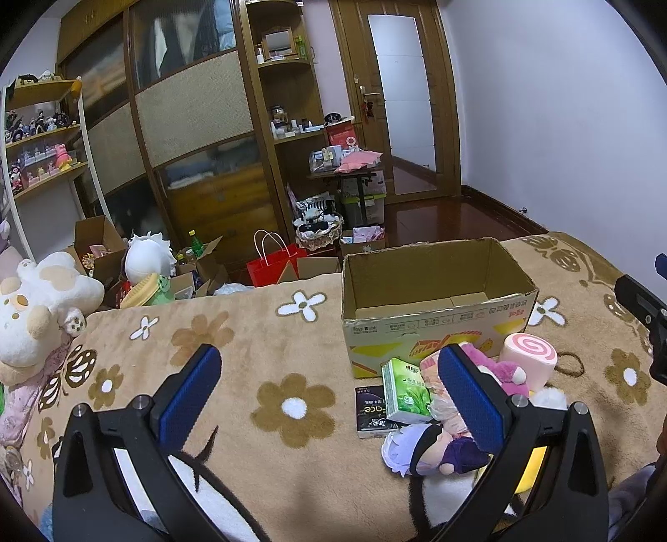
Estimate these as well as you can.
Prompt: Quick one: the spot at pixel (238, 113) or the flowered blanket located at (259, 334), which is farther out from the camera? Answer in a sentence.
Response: Between the flowered blanket located at (259, 334) and the spot at pixel (238, 113), the object deeper in the scene is the spot at pixel (238, 113).

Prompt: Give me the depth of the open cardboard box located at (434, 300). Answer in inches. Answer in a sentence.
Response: From where the picture was taken, the open cardboard box located at (434, 300) is about 16.2 in away.

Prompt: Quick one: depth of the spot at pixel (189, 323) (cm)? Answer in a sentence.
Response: The camera sees the spot at pixel (189, 323) at a depth of 48.0 cm.

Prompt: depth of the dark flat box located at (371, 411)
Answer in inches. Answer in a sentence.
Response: Measured from the camera, the dark flat box located at (371, 411) is 10.2 in away.

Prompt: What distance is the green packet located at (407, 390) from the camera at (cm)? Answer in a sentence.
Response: The z-distance from the camera to the green packet located at (407, 390) is 24.8 cm.

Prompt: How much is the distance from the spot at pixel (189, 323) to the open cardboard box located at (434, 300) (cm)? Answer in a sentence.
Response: From the spot at pixel (189, 323) to the open cardboard box located at (434, 300) it is 48.5 cm.

